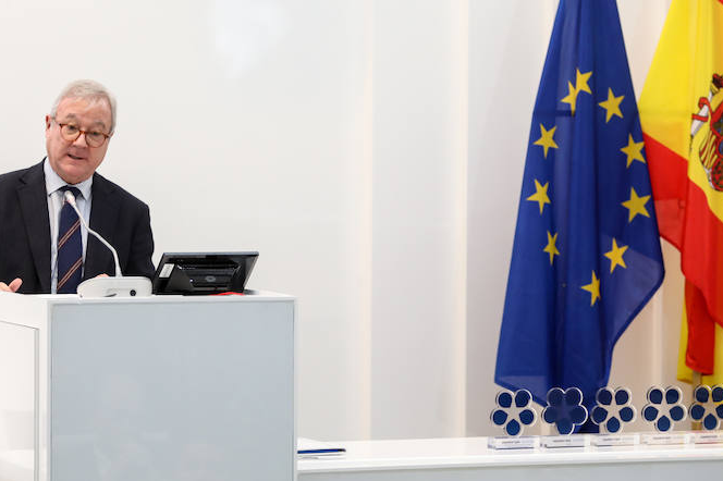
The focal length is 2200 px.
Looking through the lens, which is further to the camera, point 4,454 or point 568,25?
point 568,25

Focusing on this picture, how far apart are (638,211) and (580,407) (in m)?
2.09

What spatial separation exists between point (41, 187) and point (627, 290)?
8.01 ft

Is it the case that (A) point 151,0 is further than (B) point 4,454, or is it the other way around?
(A) point 151,0

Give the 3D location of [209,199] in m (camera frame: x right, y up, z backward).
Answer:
(-0.53, 0.14, -7.67)

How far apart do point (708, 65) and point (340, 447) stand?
277 cm

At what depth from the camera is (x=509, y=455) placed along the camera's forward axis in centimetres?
523

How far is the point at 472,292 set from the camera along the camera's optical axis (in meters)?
7.94

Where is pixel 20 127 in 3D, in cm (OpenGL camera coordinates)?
(-113, 37, -724)

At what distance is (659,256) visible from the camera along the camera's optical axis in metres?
7.50

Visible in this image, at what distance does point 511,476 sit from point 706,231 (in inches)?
97.4

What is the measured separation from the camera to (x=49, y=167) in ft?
19.5

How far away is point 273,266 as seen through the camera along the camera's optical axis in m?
7.86

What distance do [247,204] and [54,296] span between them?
3.59 metres

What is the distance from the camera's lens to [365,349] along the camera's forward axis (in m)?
7.95

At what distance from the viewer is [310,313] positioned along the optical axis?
7.93m

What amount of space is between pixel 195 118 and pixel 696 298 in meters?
1.86

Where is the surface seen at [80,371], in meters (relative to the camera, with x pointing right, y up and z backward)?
(-0.52, -0.24, -4.09)

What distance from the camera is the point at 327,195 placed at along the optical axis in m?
7.91

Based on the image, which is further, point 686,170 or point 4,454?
point 686,170

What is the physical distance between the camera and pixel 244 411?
432 cm
